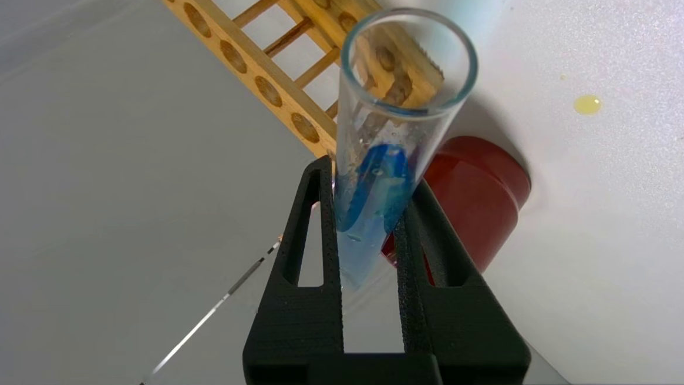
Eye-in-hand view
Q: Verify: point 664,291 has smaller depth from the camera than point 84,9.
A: yes
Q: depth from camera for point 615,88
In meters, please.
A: 0.175 metres
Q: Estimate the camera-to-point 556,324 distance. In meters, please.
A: 0.388 metres
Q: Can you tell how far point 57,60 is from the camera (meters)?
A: 0.375 metres
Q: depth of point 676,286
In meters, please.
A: 0.241 metres
